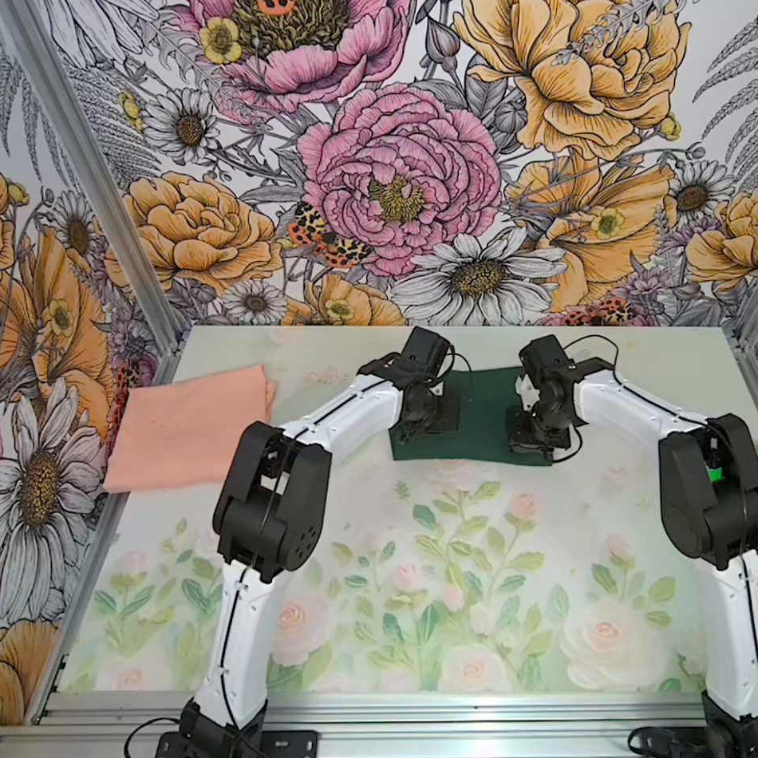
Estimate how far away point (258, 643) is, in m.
0.62
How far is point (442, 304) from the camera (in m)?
1.23
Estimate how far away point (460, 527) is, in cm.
97.3
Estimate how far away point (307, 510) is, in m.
0.58
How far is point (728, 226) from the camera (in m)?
1.09
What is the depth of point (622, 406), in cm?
69.4
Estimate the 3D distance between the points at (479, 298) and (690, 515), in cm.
71.8
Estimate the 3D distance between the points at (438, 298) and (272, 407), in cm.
38.7
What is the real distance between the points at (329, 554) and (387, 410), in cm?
32.6
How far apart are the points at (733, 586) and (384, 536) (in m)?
0.51
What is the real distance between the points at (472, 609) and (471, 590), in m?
0.03
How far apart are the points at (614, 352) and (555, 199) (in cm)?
36.4
